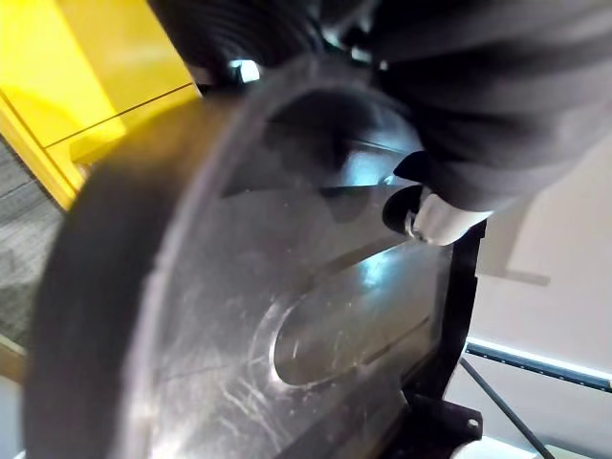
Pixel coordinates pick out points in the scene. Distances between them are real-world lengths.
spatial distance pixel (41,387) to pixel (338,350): 10.9 centimeters
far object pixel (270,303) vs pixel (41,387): pixel (270,303)
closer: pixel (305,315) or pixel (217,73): pixel (217,73)
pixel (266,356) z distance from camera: 10.7 centimeters
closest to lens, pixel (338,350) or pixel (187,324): pixel (187,324)
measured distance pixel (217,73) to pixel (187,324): 6.4 centimeters
